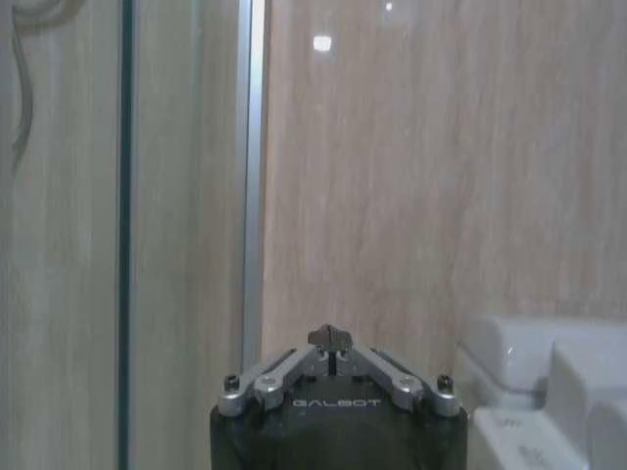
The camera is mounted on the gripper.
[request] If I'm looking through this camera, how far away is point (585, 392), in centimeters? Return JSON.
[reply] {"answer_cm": 32.7}
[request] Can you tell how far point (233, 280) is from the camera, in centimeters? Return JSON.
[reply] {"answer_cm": 55.5}
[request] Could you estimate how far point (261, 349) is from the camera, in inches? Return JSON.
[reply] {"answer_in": 23.5}
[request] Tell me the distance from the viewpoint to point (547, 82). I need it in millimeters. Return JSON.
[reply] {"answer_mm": 587}
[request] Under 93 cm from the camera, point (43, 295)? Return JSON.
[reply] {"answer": true}
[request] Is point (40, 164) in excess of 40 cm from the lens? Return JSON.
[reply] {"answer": true}
